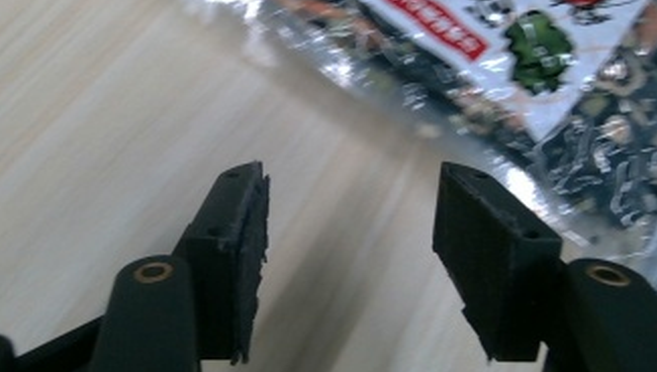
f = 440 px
How far is the packet at column 492, row 39 from me, looking through this camera?
a: 15.6 cm
b: 9.5 cm
Answer: a
Can you measure point column 100, row 114 to the packet at column 492, row 39?
a: 19.6 cm
b: 13.8 cm
c: 27.7 cm
d: 39.1 cm
Answer: b
Point column 65, row 148 farther than point column 259, row 223 by?
a: 2.0 cm
b: 4.0 cm
c: 1.0 cm
Answer: b
how far away is point column 195, row 205 from the camera in this shot
a: 50.3 cm
b: 7.2 cm
c: 26.4 cm
d: 13.8 cm
Answer: d
what is distance of point column 205, row 334 to the camera
a: 14.5 cm
b: 7.5 cm
Answer: b
